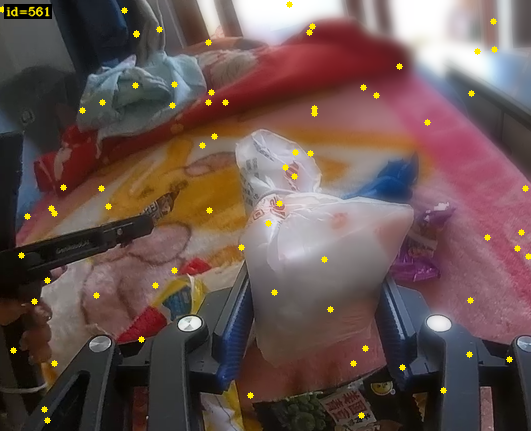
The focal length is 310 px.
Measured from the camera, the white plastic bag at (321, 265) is 0.100 meters away.
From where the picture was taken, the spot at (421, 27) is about 2.113 meters away.
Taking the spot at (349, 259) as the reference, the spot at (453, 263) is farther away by 0.084 meters.
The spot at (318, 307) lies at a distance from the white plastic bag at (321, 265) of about 0.016 meters.
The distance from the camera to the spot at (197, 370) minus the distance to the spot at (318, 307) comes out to -0.032 meters.
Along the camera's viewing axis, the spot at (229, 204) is 0.315 meters out.
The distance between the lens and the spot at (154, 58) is 0.613 meters.
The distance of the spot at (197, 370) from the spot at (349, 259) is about 0.059 meters.
